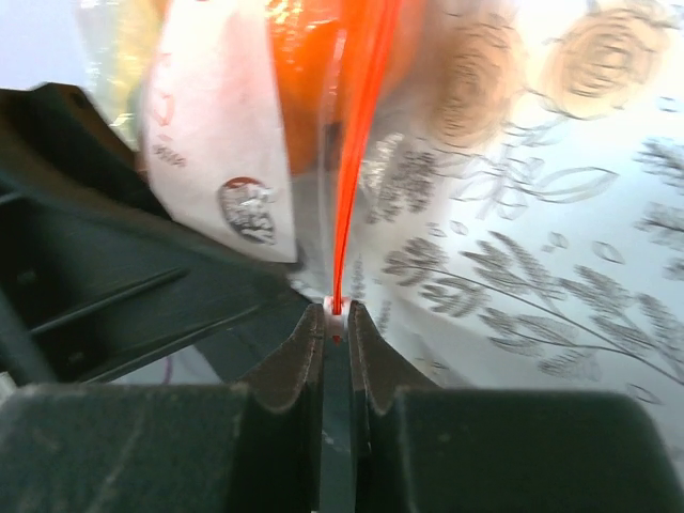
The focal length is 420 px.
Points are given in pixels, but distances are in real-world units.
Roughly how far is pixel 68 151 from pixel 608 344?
197mm

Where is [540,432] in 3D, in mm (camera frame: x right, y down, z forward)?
(15, 13, 32)

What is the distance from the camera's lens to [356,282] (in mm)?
193

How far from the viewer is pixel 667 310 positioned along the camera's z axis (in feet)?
0.33

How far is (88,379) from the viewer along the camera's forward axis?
0.14 meters

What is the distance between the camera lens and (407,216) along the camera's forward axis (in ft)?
0.54

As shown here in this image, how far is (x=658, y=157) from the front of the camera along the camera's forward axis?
0.322 ft

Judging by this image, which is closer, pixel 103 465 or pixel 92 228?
pixel 103 465

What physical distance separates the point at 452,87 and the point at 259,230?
0.08 m

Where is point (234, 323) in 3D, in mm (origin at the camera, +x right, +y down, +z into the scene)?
(-36, 21, 140)

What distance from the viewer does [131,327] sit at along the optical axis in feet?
0.46

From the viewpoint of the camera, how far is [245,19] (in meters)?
0.11

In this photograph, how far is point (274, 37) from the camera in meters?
0.11

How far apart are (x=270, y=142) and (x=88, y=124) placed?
0.304 feet

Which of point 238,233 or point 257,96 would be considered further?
point 238,233

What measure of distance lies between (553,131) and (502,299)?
5.2 centimetres

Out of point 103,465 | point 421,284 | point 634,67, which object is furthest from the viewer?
point 421,284

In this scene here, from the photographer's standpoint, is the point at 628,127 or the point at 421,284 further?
the point at 421,284

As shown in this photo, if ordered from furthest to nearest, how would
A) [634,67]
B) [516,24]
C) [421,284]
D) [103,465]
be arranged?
[421,284]
[516,24]
[634,67]
[103,465]

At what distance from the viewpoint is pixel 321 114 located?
121mm

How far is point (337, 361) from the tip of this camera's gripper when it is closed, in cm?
7.1

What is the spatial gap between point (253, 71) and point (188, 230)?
55 millimetres

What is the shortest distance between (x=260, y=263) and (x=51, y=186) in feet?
0.21

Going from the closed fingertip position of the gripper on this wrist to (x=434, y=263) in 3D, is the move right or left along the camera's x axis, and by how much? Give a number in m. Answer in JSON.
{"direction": "right", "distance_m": 0.035}

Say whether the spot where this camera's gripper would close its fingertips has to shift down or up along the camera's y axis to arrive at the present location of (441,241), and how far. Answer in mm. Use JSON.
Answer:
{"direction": "up", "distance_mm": 26}

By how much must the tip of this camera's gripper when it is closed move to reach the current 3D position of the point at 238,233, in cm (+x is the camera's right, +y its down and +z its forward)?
(-3.4, -2.9, -0.6)

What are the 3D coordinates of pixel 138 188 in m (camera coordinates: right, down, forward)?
(-0.082, -0.029, 0.168)
